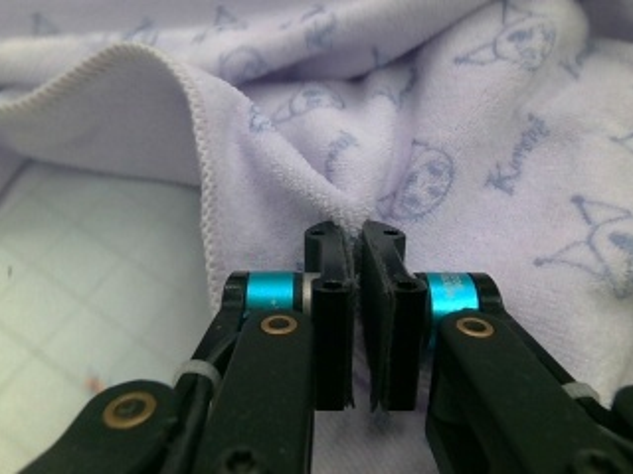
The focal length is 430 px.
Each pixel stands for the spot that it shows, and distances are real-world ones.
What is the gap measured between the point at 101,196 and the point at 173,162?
0.033m

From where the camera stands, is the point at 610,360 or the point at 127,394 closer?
the point at 127,394

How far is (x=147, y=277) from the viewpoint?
144 mm

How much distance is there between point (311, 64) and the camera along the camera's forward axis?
0.533 ft

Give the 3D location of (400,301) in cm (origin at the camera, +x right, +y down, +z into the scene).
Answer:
(1.5, 1.2, 7.9)

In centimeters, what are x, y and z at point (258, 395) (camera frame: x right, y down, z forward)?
(-0.8, 2.1, 5.7)

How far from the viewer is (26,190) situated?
0.515ft

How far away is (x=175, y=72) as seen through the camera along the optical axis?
10.4 centimetres

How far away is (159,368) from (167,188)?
0.221 feet

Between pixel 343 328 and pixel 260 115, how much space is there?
0.074 m

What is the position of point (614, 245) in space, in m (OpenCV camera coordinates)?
(0.074, 0.002, 0.107)

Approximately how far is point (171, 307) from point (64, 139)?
0.065m

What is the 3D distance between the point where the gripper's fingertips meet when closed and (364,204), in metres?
0.020

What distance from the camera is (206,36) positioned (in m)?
0.164

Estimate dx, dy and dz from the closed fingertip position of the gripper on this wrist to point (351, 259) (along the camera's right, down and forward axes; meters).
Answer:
(0.000, -0.002, -0.016)

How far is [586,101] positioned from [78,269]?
7.34 inches

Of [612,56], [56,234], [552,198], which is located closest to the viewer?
[552,198]

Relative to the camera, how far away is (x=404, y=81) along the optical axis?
163 mm

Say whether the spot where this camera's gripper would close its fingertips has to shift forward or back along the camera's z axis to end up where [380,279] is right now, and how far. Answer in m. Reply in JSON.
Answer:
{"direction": "back", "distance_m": 0.030}

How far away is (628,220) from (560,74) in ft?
0.239

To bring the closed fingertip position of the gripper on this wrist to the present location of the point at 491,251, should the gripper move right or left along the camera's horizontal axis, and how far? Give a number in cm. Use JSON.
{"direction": "right", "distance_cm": 4.1}

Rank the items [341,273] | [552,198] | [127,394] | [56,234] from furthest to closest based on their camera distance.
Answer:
[56,234] > [552,198] > [341,273] > [127,394]

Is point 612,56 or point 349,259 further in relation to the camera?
point 612,56

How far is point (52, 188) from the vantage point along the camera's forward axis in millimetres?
158

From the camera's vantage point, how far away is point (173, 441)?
5.5 centimetres

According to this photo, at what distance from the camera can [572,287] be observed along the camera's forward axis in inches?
4.05

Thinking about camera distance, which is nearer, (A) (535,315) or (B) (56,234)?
(A) (535,315)
